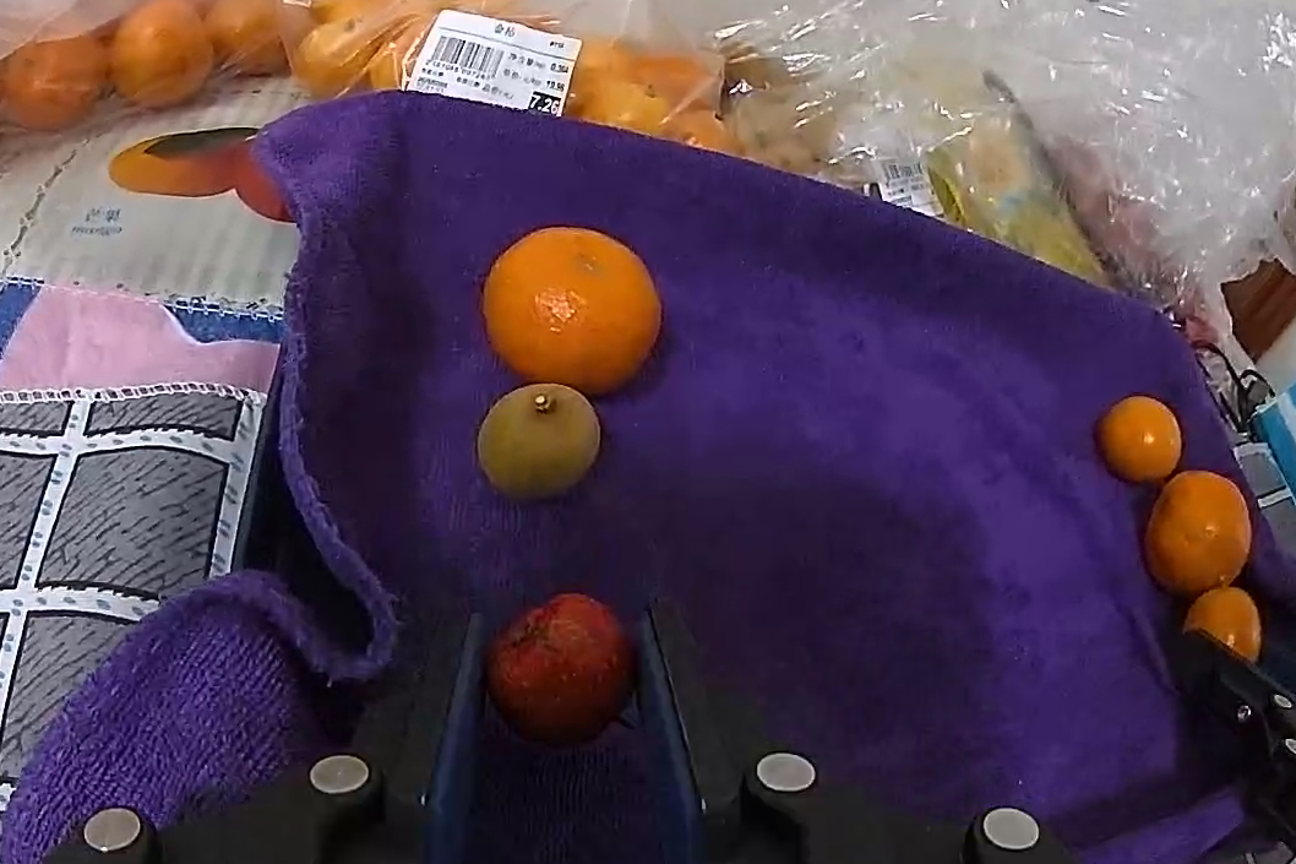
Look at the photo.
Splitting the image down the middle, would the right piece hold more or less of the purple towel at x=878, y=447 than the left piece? More
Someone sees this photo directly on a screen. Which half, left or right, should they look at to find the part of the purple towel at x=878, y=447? Right
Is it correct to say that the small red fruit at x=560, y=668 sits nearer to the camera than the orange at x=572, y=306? Yes
